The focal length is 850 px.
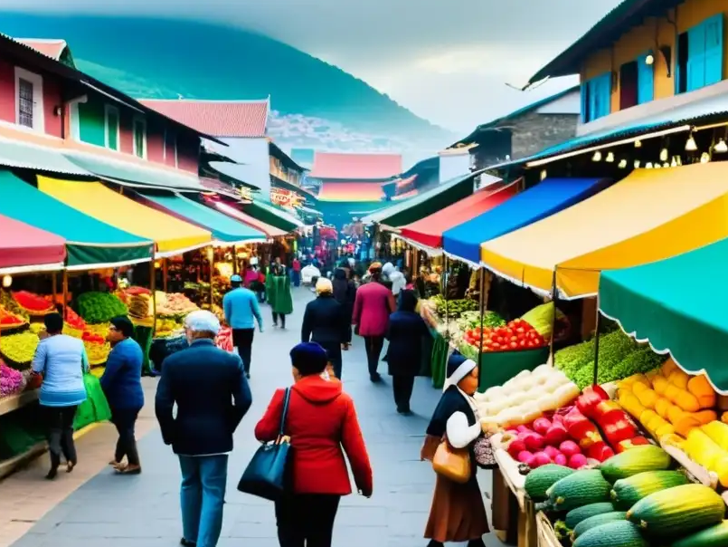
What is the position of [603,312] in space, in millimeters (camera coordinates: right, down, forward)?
(1876, 308, 6561)

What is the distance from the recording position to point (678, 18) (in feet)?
46.2

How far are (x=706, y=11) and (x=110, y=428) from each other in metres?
10.6

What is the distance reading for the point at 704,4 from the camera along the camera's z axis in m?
12.9

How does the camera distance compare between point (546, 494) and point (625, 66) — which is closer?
point (546, 494)

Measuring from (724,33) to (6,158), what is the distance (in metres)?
11.2

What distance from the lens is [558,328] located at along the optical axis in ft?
36.2

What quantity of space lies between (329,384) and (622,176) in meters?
9.33

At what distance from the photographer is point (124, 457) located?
9.71m

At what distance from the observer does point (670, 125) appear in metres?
8.61

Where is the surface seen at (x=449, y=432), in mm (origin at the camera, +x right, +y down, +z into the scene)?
(633, 1170, 6192)

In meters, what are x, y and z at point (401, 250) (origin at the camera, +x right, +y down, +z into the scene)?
(1.63, -0.98, 36.13)

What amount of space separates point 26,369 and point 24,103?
9.36 metres

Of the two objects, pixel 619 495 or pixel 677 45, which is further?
pixel 677 45

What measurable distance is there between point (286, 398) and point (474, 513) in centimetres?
191

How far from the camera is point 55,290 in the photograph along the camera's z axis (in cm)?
1475

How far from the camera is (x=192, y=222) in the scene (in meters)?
20.5

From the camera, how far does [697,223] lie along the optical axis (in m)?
7.63

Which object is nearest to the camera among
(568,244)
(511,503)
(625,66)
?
(511,503)

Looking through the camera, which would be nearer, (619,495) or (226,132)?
(619,495)

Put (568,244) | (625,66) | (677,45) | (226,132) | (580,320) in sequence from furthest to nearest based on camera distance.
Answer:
(226,132) > (625,66) > (677,45) > (580,320) > (568,244)

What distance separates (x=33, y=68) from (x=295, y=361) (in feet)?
47.3

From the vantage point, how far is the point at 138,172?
23120 mm
